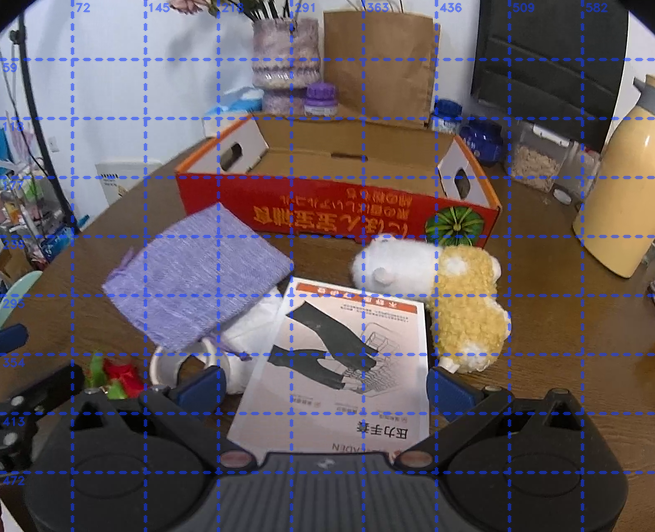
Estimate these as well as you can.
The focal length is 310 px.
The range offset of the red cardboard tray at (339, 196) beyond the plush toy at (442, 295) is 67 millimeters.
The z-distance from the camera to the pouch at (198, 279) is 221 millimeters.
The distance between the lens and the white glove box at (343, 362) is 163 millimeters.
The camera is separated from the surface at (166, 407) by 69 millimeters.
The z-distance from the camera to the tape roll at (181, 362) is 201 millimeters.
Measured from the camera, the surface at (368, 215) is 289 millimeters away.
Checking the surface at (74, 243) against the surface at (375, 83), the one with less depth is the surface at (74, 243).
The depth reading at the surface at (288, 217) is 307 millimeters.
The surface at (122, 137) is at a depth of 847 millimeters.
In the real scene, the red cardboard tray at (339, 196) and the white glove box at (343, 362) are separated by 164 millimeters, point to point.
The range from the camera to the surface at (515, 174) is 483 millimeters.
